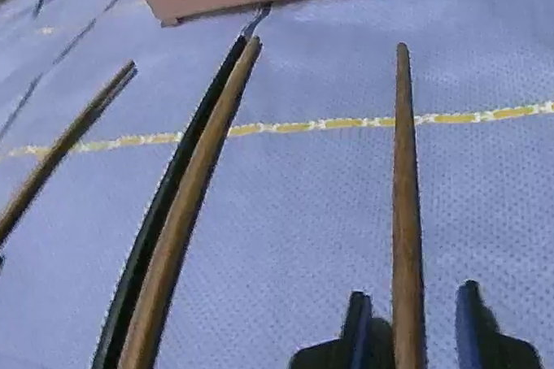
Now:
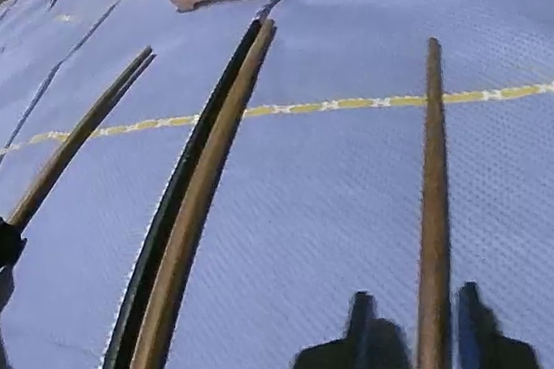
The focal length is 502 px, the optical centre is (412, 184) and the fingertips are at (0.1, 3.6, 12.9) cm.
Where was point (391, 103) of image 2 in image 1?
[381, 123]
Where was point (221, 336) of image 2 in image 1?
[207, 363]
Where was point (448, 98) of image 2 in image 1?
[439, 119]
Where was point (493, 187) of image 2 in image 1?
[486, 210]
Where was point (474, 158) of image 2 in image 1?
[467, 181]
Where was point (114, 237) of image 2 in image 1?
[94, 259]
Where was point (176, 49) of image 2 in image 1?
[160, 65]
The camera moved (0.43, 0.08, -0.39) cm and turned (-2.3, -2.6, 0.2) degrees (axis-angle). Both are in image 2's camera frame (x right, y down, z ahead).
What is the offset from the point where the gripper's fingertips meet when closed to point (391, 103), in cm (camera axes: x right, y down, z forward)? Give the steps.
Same point in image 1: (381, 123)
Lens distortion: small
Corrected for the turn = (381, 123) rotated by (2.3, 2.6, -0.2) degrees = (403, 103)
Parallax in x = 403 - 391 = 12 px
Pixels from centre = 403 - 412 = -9 px
Depth = (focal length * move right - pixels from centre * move ahead) / parallax = (502 * 0.43 - (-9) * (-0.39)) / 12 = (215.86 - 3.51) / 12 = 212.35 / 12 = 17.7 cm
Right of the camera = (x - centre x) * depth / focal length = (391 - 412) * 17.7 / 502 = -0.7 cm
Down from the camera = (y - centre y) * depth / focal length = (103 - 184) * 17.7 / 502 = -2.9 cm
Offset = (right, down, depth) - fingertips = (-0.7, -2.9, 17.7) - (0.1, 3.6, 12.9) = (-0.8, -6.5, 4.8) cm
Between the fingers? no
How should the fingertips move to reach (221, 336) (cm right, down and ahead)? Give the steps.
Same point in image 1: (207, 363)
Lens distortion: too large to triangulate
Depth by eye ~ 13.6 cm
Right of the camera ~ -5.7 cm
Down from the camera ~ 4.5 cm
Offset = (right, down, depth) - fingertips = (-5.7, 4.5, 13.6) - (0.1, 3.6, 12.9) = (-5.8, 0.9, 0.7) cm
Between the fingers? no
